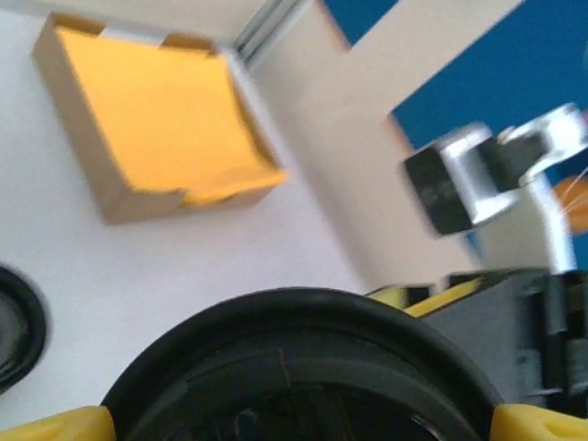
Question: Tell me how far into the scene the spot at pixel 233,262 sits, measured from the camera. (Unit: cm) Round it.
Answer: The camera is 56 centimetres from the spot at pixel 233,262.

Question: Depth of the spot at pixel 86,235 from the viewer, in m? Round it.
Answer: Depth: 0.46 metres.

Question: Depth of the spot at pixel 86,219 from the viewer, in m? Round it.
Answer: 0.47 metres or so.

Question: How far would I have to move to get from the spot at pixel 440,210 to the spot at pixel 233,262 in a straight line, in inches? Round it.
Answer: About 14 inches.

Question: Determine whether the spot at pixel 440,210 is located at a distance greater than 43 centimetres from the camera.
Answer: No.

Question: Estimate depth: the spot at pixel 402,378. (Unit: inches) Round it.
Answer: 3 inches or so.

